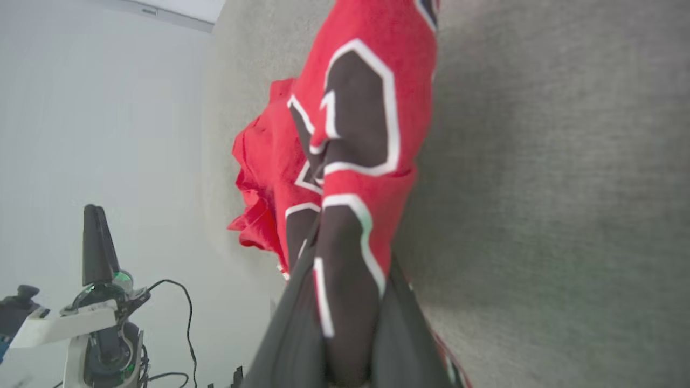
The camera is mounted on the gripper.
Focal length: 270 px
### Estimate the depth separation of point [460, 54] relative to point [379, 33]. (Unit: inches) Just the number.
2.2

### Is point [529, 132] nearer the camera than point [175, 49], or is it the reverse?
point [529, 132]

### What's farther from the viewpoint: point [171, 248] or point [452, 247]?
point [171, 248]

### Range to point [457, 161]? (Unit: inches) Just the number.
5.1

